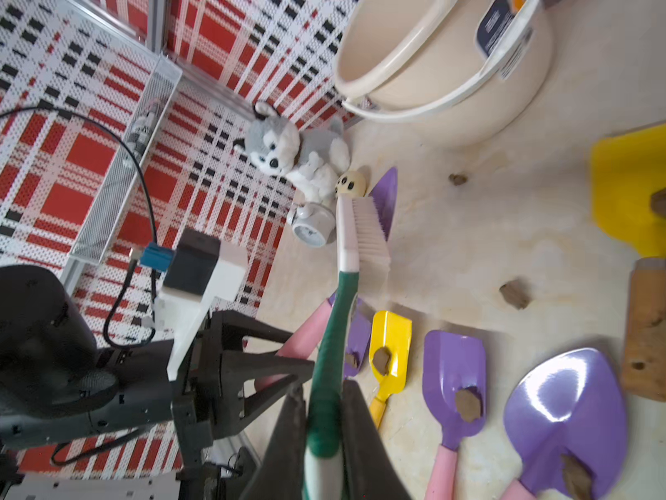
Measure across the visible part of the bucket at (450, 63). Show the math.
Physical span ≈ 23.8 cm
Edge pixels: (334, 73), (546, 73)
Apparent span = 546 - 334 = 212 px
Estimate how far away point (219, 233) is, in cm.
78.0
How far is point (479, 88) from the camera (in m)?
0.29
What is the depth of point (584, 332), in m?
0.23
